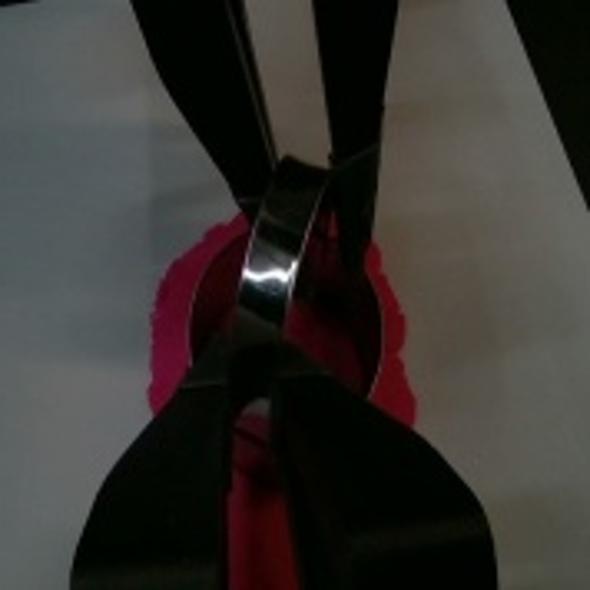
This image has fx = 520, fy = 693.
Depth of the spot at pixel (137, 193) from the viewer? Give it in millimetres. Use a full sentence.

Seen from the camera, the spot at pixel (137, 193) lies at a depth of 171 mm.

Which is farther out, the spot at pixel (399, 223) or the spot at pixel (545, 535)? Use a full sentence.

Between the spot at pixel (545, 535) and the spot at pixel (399, 223), the one that lies farther from the camera is the spot at pixel (399, 223).

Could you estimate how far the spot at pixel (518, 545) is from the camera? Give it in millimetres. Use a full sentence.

From the look of it, the spot at pixel (518, 545) is 144 mm from the camera.

